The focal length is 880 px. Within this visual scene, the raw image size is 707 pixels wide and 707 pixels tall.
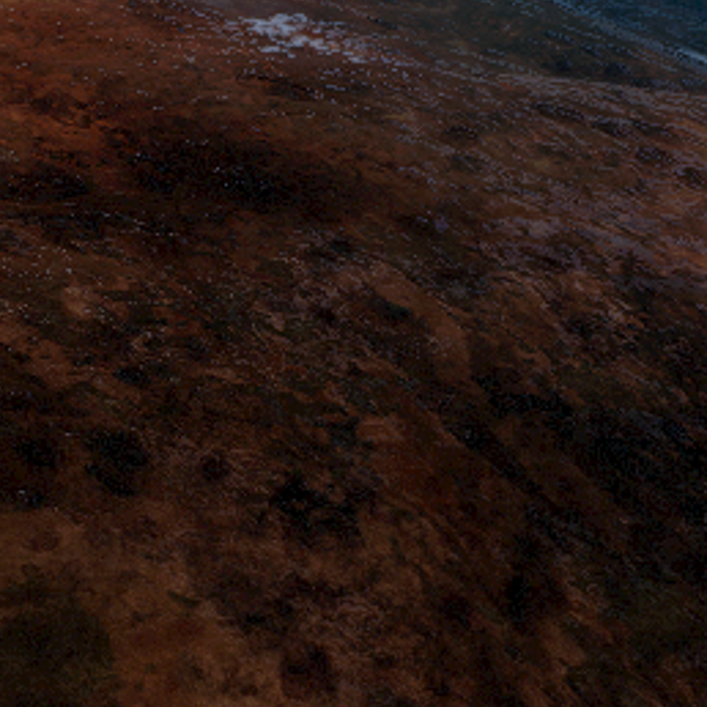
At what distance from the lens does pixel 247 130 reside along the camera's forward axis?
2.76m

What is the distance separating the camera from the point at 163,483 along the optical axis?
51.5 inches

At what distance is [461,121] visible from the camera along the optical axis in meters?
3.39

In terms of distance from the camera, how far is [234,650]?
110cm

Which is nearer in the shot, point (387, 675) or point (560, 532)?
point (387, 675)

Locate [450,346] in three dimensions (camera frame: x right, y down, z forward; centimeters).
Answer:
(19, -2, 202)

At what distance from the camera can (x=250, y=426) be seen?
152cm

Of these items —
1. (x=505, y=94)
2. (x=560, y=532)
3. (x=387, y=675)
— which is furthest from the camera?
(x=505, y=94)

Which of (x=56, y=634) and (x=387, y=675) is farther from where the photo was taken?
(x=387, y=675)

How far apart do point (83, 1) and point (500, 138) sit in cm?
183

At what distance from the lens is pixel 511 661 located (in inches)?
50.2

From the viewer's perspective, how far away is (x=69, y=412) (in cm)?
135

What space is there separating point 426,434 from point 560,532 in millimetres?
278

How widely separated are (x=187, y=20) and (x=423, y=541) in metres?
3.14

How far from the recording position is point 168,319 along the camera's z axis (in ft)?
5.59

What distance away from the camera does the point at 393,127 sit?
3.13m

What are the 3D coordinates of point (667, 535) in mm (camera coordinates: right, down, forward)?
(526, 315, 1720)

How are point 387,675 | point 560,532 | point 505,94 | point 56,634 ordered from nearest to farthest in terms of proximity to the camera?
point 56,634 < point 387,675 < point 560,532 < point 505,94

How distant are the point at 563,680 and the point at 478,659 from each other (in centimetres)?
13

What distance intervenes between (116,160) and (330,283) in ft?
2.51

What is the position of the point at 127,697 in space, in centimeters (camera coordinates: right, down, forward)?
(-26, 40, 100)

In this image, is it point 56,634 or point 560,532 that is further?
point 560,532

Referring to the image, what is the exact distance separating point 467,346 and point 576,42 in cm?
430
